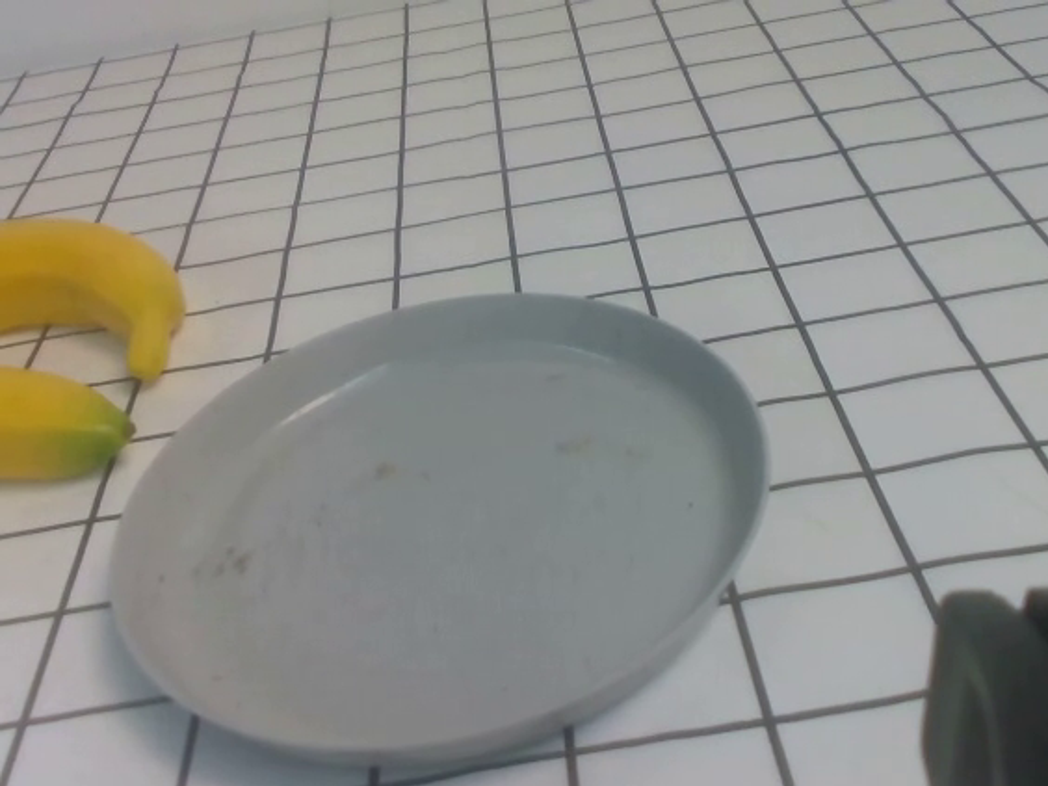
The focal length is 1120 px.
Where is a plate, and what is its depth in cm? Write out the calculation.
Pixel: (443, 530)
Edges: (123, 634), (760, 431)
Size in pixels = √((760 − 123)² + (634 − 431)²) = 669 px
Real size ≈ 18.6 cm
Distance = focal length × real size ÷ size in pixels = 1120 × 18.6 ÷ 669 = 31.1 cm
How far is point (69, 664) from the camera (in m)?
0.321
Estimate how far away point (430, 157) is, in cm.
53.7
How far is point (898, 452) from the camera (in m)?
0.337
